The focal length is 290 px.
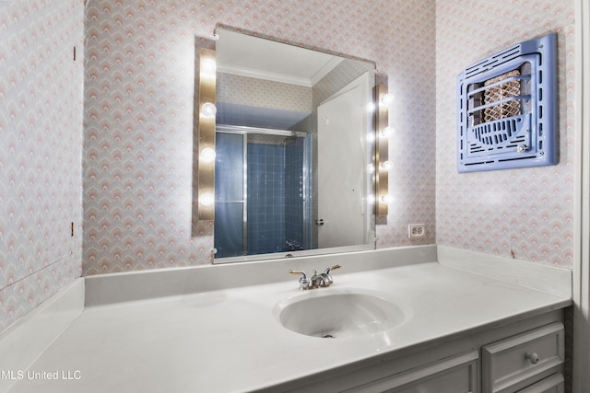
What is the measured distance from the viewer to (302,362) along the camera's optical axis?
2.26 feet

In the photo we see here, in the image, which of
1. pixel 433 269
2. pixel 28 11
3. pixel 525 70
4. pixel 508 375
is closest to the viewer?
pixel 28 11

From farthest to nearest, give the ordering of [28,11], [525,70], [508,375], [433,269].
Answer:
[433,269] > [525,70] > [508,375] > [28,11]

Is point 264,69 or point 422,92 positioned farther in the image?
point 422,92

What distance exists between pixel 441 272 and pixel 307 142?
3.08 ft

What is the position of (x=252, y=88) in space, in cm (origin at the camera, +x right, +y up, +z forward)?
(-19, 47, 128)

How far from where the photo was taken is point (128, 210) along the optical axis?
3.59ft

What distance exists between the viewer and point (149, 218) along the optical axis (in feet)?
3.69

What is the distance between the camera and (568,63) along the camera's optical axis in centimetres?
114

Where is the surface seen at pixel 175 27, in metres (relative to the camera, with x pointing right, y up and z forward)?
(-0.47, 0.67, 1.16)

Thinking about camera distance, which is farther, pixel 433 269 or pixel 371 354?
pixel 433 269

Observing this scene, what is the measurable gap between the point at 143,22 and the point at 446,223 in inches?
67.8

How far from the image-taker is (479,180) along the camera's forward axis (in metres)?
1.47

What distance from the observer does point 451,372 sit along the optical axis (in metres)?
0.86

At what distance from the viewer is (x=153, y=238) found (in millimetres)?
1130

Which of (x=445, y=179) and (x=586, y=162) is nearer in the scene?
(x=586, y=162)

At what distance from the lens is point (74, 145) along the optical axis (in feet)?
3.14

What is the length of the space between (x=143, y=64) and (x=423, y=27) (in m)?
1.50

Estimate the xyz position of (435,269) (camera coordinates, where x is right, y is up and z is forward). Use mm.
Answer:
(742, -384, 1557)

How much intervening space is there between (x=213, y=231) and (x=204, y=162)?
0.28m

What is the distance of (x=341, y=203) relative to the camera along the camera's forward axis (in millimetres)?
1490

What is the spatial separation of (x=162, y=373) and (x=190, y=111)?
918 millimetres

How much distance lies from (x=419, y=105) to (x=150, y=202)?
1.47 m
